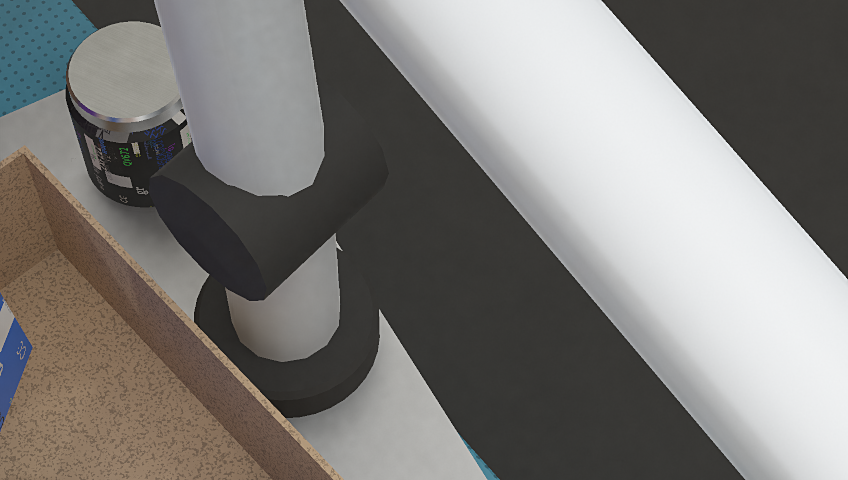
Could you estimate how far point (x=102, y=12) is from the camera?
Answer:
197.8 centimeters.
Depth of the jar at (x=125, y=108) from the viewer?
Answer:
103.4 centimeters.
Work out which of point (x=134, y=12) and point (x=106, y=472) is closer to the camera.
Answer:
Point (x=106, y=472).
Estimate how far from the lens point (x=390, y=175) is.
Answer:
186.5 centimeters.
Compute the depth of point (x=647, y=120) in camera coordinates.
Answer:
53.5 centimeters.
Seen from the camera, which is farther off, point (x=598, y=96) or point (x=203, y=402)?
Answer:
Point (x=203, y=402).
